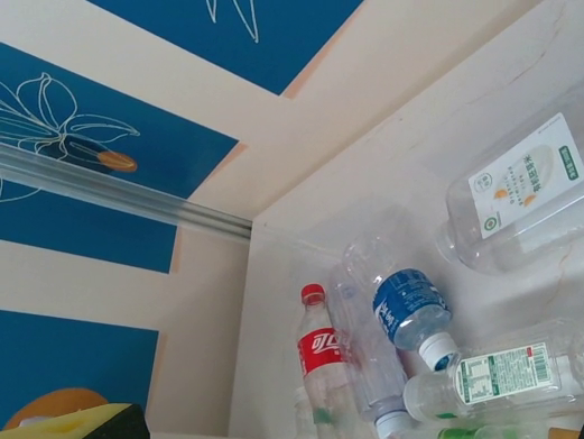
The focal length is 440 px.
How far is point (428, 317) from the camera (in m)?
0.387
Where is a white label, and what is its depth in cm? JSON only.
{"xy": [541, 167], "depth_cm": 31.1}
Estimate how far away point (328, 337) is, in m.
0.493
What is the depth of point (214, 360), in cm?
82.9
